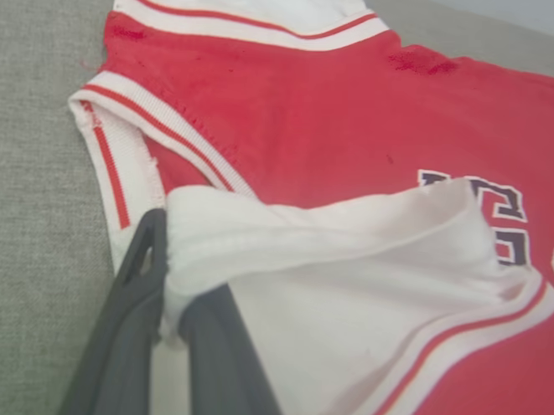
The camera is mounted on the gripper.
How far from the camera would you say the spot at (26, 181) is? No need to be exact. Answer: Around 0.13 m.
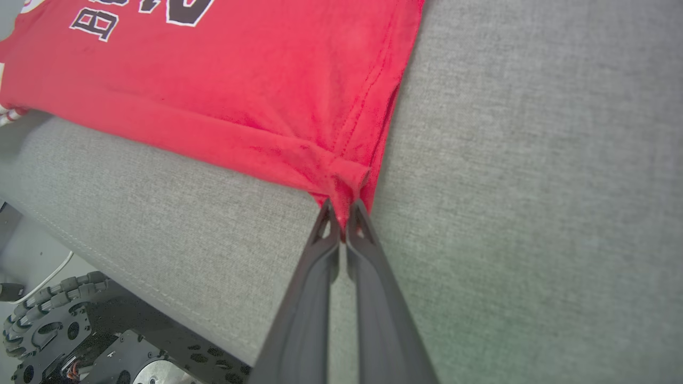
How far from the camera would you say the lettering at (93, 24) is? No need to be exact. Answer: Around 0.21 m.
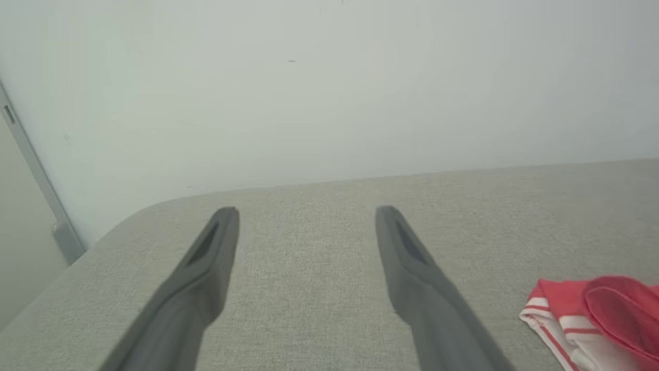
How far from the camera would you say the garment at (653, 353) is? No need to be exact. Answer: Around 0.18 m.
